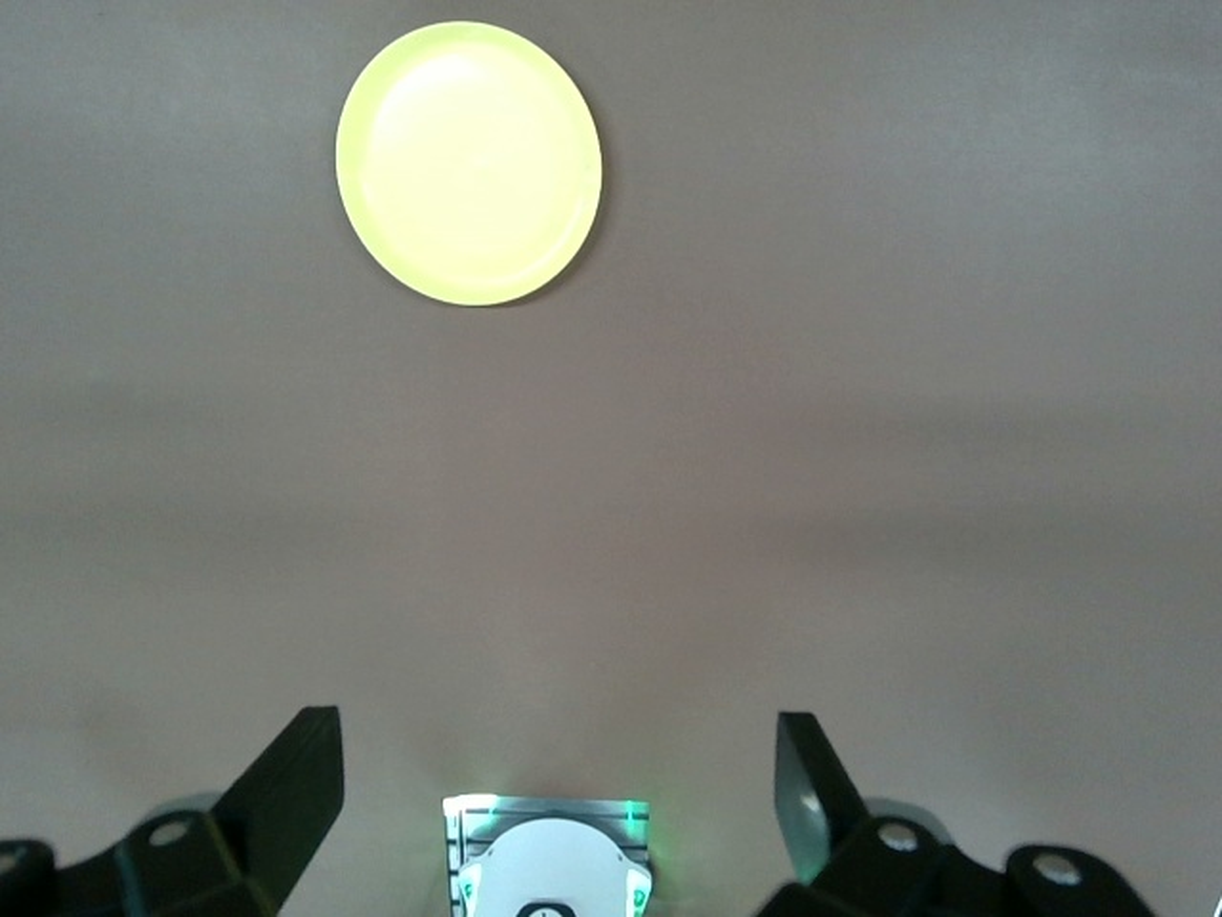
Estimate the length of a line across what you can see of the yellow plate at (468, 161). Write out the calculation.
True size ≈ 18.7 cm
Edge pixels: (337, 164), (600, 164)
Apparent size = 600 − 337 = 263 px
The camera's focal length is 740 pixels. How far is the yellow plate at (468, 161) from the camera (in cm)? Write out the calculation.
Depth = focal length × true size ÷ apparent size = 740 × 18.7 ÷ 263 = 52.6 cm
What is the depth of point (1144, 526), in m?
0.606
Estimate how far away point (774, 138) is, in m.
0.519
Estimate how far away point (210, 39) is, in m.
0.504
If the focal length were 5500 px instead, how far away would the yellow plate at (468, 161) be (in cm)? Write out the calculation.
Depth = focal length × true size ÷ apparent size = 5500 × 18.7 ÷ 263 = 391.1 cm
